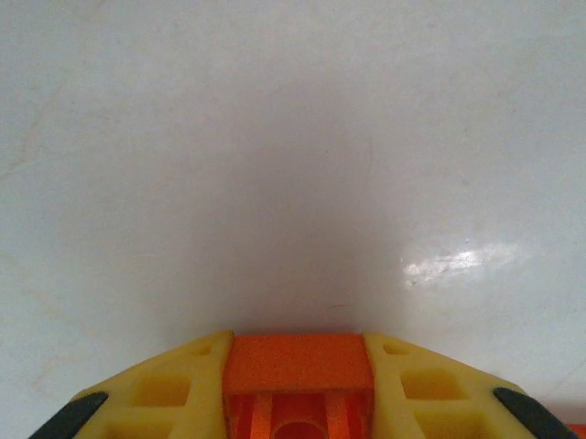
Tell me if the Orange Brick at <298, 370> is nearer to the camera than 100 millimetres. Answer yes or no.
yes
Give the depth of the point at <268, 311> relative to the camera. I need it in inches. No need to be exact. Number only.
4
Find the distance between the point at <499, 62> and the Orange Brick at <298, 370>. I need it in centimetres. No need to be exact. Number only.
8
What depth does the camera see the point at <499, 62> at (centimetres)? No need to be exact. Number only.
8
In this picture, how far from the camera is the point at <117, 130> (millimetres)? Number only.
82
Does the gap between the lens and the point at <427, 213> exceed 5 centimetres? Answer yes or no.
yes
